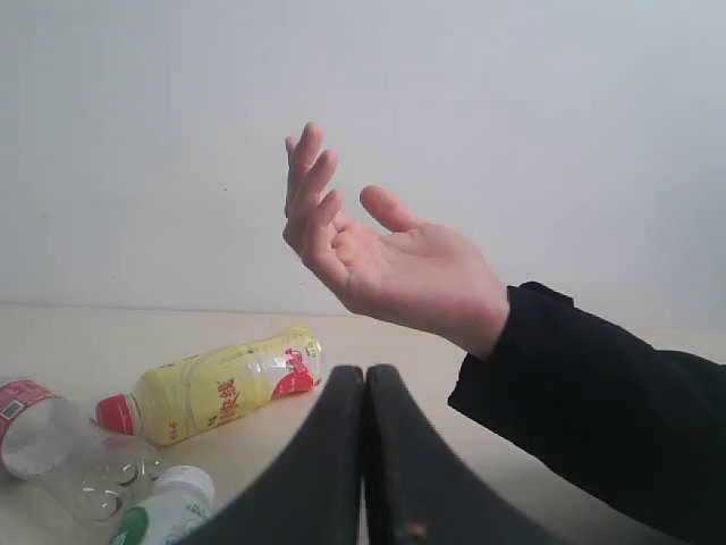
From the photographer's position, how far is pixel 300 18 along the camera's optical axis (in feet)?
1.968

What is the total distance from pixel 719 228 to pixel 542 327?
1.556ft

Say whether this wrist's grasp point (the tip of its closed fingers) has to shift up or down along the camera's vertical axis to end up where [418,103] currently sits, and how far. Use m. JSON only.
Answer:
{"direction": "up", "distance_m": 0.195}

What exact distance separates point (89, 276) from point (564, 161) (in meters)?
0.604

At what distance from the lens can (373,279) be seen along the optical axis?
0.957 ft

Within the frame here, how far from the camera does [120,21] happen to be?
2.019 feet

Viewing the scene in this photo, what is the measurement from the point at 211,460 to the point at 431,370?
9.49 inches

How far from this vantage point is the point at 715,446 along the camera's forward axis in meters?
0.263

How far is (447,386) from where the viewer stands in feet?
1.837

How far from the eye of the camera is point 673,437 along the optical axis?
0.266 m

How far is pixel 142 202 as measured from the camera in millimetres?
689

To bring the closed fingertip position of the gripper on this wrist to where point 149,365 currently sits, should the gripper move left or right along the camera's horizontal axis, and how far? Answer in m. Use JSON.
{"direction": "left", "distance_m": 0.225}

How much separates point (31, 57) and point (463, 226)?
0.530 m

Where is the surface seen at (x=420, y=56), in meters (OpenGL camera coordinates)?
(0.063, 0.210, -0.603)

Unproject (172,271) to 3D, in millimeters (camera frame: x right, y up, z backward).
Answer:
(-241, -26, -718)

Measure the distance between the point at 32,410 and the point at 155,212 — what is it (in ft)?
1.000

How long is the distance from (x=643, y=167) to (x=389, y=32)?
0.318m

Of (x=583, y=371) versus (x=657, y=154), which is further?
(x=657, y=154)

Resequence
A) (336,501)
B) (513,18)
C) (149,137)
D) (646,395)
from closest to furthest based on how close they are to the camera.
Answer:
(336,501) → (646,395) → (513,18) → (149,137)

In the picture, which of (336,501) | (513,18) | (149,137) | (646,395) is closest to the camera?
(336,501)

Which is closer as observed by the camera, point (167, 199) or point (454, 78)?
point (454, 78)

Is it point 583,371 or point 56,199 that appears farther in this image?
point 56,199

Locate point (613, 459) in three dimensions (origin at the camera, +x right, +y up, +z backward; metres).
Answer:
(0.124, -0.103, -0.279)

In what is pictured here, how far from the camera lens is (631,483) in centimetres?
27.8

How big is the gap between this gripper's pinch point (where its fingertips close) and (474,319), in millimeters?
185

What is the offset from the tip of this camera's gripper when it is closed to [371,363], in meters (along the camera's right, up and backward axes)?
(0.011, -0.089, -0.479)

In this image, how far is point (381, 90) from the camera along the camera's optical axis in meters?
0.619
